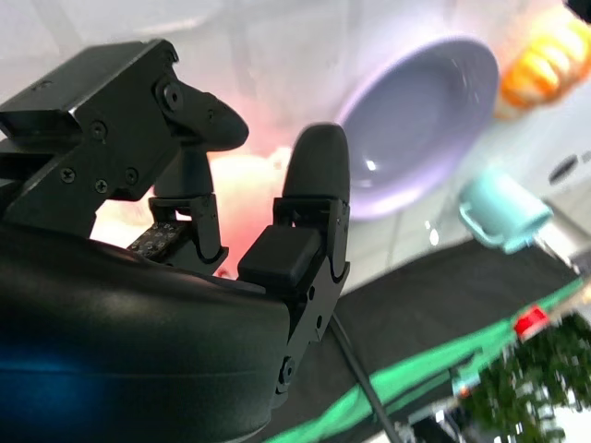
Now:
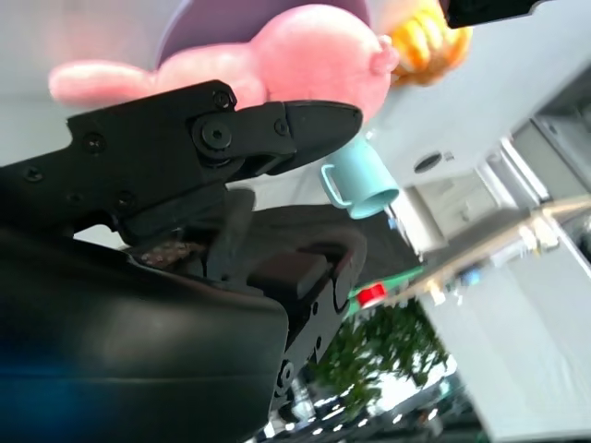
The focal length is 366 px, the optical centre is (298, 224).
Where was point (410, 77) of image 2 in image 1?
[537, 103]
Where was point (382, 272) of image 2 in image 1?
[535, 294]
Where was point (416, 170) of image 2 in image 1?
[552, 181]
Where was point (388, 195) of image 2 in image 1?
[539, 222]
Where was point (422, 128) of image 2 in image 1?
[551, 141]
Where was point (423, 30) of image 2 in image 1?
[544, 59]
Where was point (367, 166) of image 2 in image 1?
[508, 198]
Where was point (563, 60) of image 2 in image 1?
out of view
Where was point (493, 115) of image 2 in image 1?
out of view
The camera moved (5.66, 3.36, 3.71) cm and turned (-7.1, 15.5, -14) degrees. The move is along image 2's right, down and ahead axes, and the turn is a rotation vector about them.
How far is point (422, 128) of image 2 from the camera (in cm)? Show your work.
Match in image 1: (551, 141)
Lens distortion: small
Corrected for the turn = (551, 141) rotated by (7.1, -15.5, 14) degrees = (445, 153)
Disparity in y = 153 - 128 = 25 px
Pixels from centre = 153 - 224 = -71 px
Depth = (focal length * move down - pixels from centre * move ahead) / disparity = (366 * 3.36 - (-71) * 3.71) / 25 = (1229.76 - (-263.41)) / 25 = 1493.17 / 25 = 59.7 cm
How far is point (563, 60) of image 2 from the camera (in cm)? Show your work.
Match in image 1: out of view, so can't triangulate
Depth by eye ~ 58.5 cm
